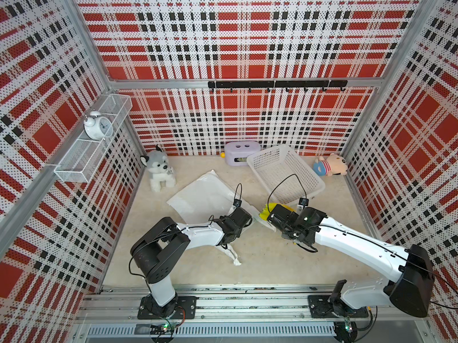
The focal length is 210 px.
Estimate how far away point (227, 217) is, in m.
0.740
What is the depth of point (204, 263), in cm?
85.1
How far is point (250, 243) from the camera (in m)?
0.906
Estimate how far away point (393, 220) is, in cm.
89.7
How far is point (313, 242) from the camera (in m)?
0.541
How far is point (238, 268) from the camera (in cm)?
83.9
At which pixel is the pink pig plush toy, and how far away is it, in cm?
(333, 164), 110.5 cm
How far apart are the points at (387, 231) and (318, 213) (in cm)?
61.1
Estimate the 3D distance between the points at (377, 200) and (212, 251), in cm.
80.6
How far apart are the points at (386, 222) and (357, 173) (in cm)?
31.5
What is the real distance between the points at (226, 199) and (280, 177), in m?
0.330
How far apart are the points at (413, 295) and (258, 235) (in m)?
0.581
